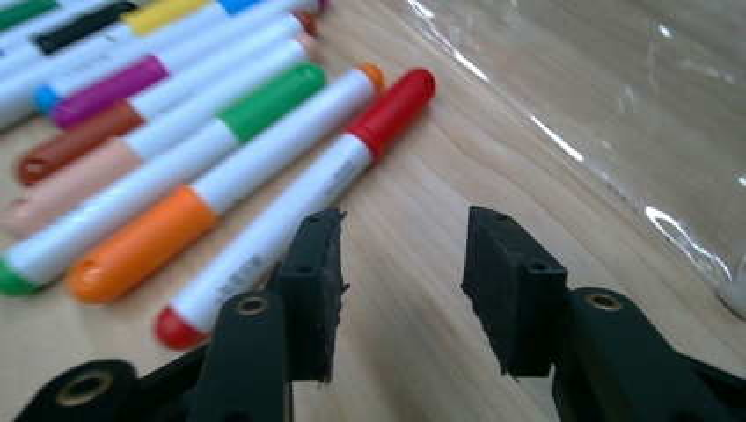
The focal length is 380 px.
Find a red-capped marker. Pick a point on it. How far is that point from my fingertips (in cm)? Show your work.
Where the fingertips would meet: pixel (402, 233), depth ≈ 11.2 cm
Red-capped marker: pixel (231, 275), depth ≈ 11.8 cm
Ahead = object depth - fingertip depth = 11.8 - 11.2 = 0.6 cm
Right of the fingertips ≈ -5.2 cm
Down from the fingertips ≈ 1.3 cm
Total distance = √(ahead² + right² + down²) = √(0.6² + (-5.2)² + 1.3²) = 5.4 cm
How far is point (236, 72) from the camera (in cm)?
15.9
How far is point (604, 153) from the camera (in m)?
0.151
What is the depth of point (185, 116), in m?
0.147
